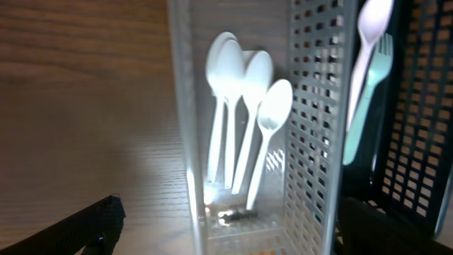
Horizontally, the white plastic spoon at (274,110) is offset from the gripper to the right.
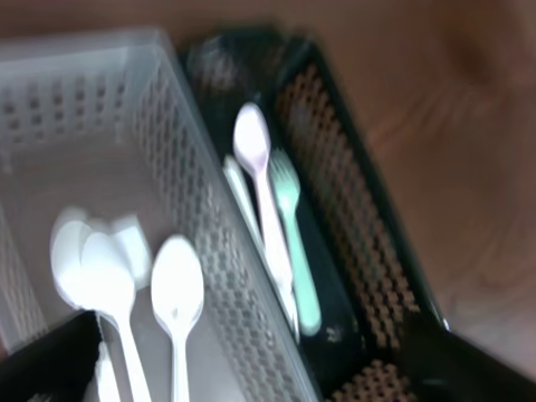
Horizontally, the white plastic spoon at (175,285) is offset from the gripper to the left.
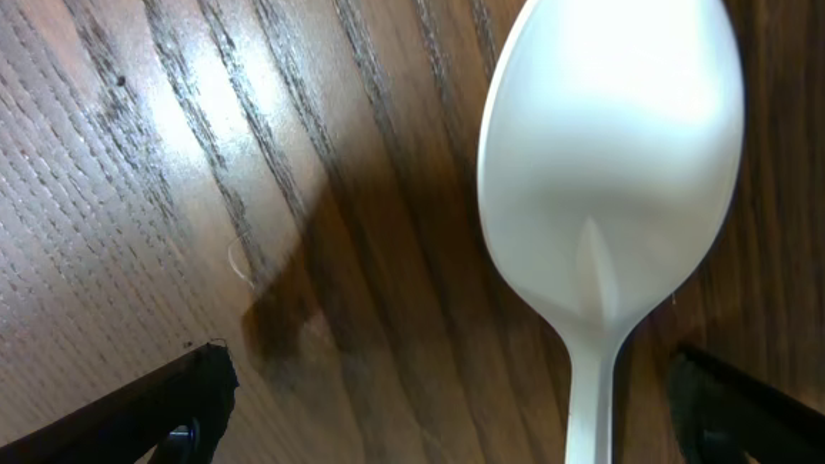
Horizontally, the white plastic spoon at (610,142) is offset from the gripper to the right.
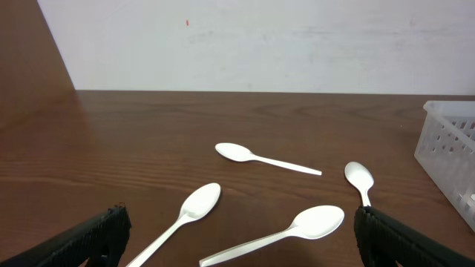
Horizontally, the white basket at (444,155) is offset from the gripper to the right.
